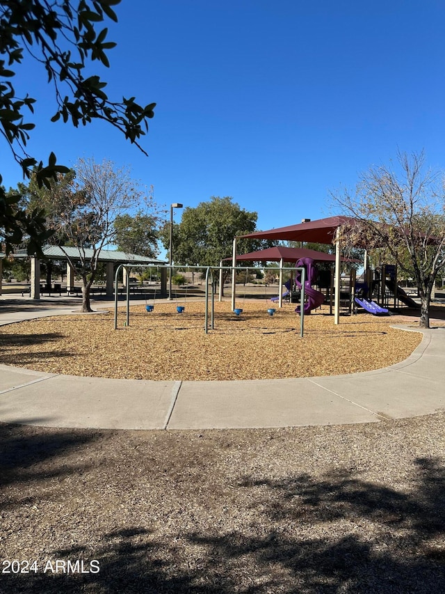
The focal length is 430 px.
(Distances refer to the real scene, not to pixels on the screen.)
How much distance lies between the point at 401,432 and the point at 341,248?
496 inches

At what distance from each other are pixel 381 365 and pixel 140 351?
4983 millimetres

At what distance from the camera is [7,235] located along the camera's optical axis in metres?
1.76

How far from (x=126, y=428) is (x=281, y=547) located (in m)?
2.39

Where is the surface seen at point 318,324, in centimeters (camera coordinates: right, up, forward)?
(362, -102, 1611)

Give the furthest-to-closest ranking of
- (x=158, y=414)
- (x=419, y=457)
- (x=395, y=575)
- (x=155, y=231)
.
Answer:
1. (x=155, y=231)
2. (x=158, y=414)
3. (x=419, y=457)
4. (x=395, y=575)

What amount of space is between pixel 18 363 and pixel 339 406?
5779mm

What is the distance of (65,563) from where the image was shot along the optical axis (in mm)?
2436

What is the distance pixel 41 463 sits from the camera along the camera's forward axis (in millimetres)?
3760

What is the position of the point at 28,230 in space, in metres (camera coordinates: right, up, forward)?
(-0.76, 0.26, 1.67)

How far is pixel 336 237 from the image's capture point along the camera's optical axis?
52.1 feet

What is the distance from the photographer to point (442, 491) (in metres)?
3.36

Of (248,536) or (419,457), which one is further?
(419,457)

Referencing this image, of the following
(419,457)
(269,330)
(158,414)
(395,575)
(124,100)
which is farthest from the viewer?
(269,330)

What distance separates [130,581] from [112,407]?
10.2ft

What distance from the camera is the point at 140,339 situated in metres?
11.1

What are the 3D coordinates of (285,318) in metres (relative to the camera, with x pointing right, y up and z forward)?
(2.64, -0.90, 17.95)

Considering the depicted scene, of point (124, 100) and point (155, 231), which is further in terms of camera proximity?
point (155, 231)

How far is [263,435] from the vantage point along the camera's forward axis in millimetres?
4461

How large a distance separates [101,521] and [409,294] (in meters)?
40.7

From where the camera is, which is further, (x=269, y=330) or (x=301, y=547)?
(x=269, y=330)

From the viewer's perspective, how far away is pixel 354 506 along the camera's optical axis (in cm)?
310

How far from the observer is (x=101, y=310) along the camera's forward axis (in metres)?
19.6
